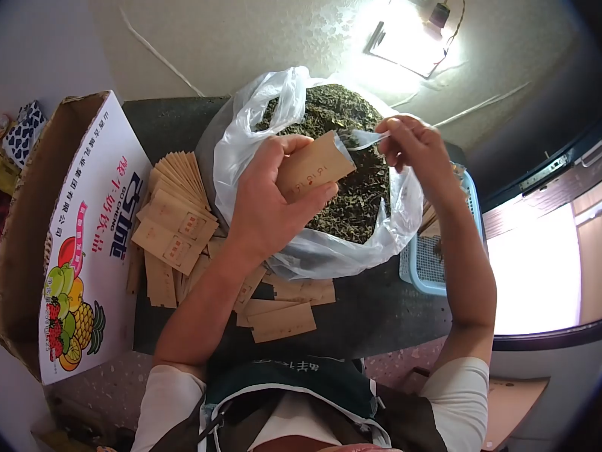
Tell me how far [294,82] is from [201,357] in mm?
388

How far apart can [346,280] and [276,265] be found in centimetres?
19.1

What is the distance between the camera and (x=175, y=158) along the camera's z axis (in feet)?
1.04

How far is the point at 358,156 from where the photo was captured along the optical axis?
13.84 inches

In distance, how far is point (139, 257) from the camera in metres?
0.31

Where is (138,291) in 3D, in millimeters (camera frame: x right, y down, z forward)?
(-284, 120, 323)

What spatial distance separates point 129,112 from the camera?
0.43 meters

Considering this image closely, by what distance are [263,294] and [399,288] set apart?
0.29m

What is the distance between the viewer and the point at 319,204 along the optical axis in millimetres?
221

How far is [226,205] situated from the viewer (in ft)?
0.86

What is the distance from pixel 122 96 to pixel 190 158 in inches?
15.85

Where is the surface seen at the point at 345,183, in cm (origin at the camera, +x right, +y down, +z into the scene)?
(7.0, -6.6, 35.4)

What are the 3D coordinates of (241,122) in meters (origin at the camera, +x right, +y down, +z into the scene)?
(-0.065, -0.115, 0.234)

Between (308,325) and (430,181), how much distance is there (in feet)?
0.97

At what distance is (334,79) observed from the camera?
1.244ft

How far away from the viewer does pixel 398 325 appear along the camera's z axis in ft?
1.43

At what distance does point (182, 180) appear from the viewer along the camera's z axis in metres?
0.32

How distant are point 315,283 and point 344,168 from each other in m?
0.24
